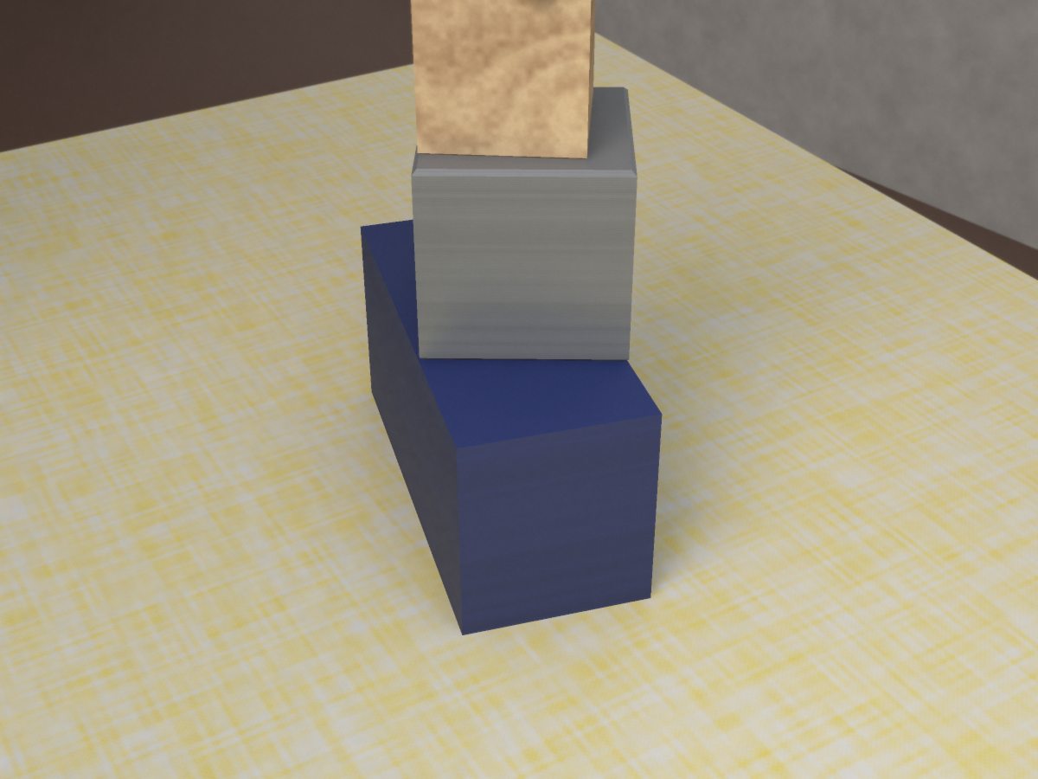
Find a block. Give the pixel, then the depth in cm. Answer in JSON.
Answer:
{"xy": [513, 461], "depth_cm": 32.4}

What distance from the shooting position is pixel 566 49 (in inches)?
12.21

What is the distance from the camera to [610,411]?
32.9cm

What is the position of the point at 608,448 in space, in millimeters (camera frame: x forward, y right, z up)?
(329, 20, -13)

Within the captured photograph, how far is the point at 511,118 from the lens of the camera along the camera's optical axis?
0.319 m

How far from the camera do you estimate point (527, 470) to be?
1.070ft

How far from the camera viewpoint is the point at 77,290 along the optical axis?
481 mm

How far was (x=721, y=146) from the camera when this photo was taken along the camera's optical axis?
57.1 cm

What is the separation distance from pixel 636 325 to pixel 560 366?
0.122 metres

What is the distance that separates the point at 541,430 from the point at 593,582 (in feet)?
0.153

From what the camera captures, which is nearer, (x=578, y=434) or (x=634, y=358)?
(x=578, y=434)

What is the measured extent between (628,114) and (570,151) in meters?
0.029

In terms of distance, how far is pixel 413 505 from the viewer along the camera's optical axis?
388 mm

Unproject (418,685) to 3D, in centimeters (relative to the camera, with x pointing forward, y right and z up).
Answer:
(33.4, -2.2, -6.6)

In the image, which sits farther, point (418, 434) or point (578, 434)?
point (418, 434)

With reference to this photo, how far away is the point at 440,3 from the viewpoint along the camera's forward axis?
12.07 inches

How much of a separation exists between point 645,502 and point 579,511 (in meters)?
0.016

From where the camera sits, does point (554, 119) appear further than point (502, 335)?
No
